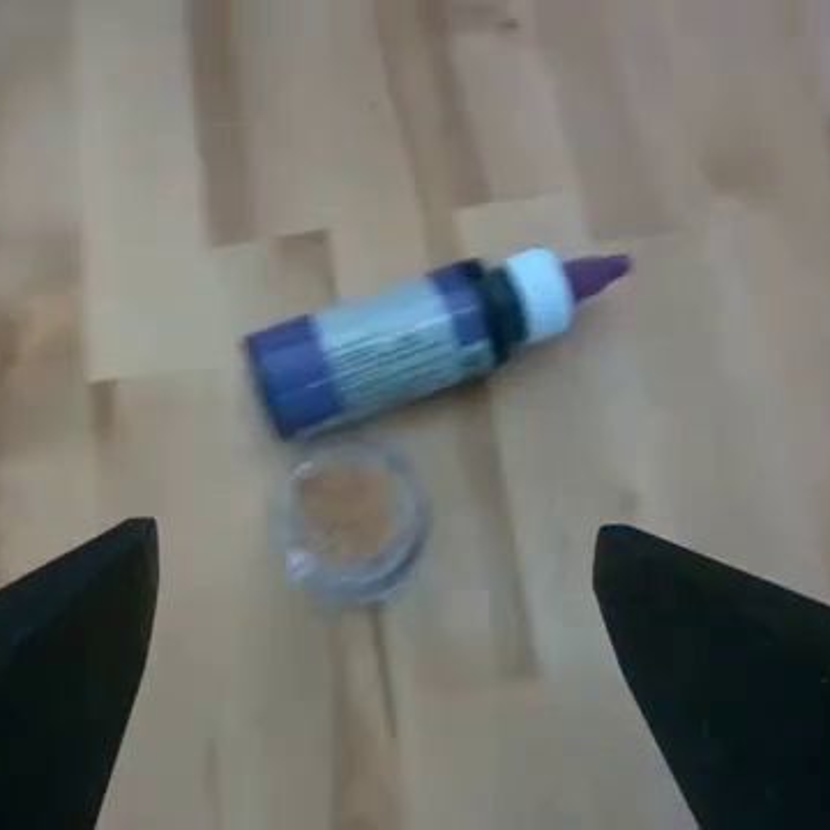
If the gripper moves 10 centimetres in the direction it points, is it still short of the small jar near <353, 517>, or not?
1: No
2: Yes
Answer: 1
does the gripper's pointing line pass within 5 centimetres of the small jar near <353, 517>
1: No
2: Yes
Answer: 2
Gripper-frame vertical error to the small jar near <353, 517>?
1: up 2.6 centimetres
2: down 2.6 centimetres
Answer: 2
